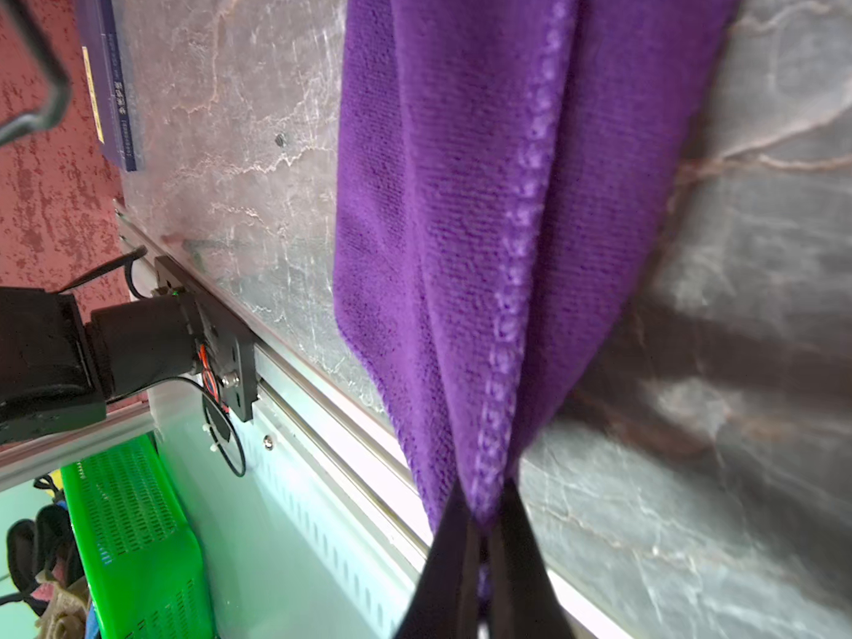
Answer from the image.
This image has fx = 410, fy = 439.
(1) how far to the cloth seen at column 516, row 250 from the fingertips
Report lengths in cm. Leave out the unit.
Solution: 5.4
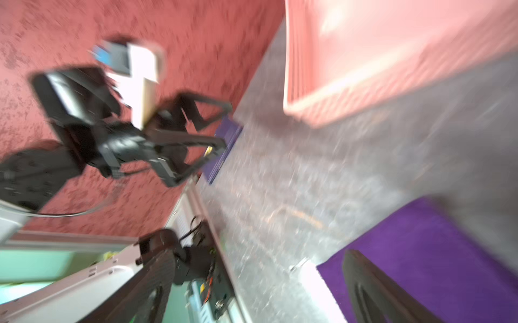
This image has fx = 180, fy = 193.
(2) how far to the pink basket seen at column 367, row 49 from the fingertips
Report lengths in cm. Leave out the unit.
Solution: 35.1
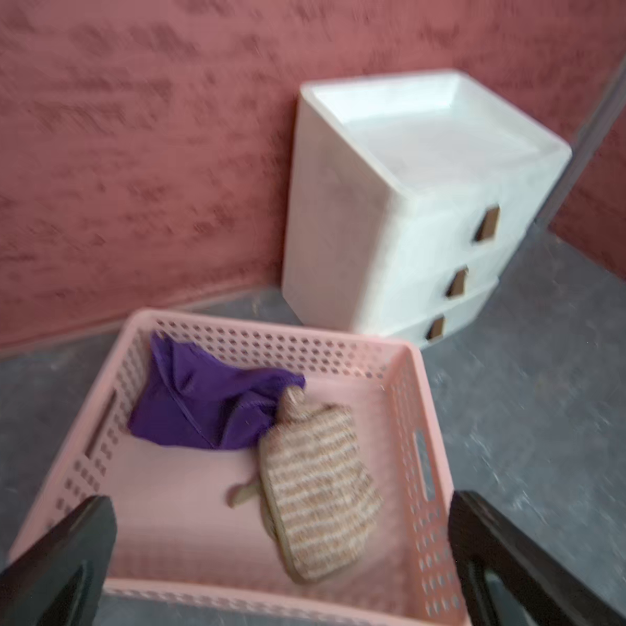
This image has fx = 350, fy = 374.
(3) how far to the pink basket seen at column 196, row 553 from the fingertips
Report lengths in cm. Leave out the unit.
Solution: 29.3
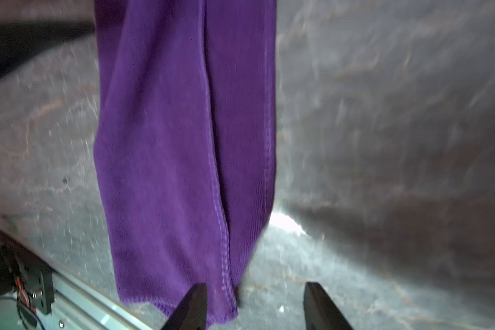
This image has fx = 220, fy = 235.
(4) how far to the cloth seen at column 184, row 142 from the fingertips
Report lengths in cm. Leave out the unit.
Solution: 10.7
